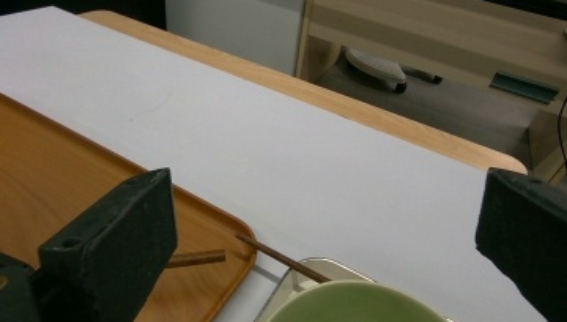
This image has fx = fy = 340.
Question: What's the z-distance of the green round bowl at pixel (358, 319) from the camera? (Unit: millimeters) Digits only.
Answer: 190

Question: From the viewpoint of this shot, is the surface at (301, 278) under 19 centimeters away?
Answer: No

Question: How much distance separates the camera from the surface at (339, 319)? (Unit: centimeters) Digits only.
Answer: 19

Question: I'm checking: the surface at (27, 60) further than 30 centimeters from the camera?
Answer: Yes

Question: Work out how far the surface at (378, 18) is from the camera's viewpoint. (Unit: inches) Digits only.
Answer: 52

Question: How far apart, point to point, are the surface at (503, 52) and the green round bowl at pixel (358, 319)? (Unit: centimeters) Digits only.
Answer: 132

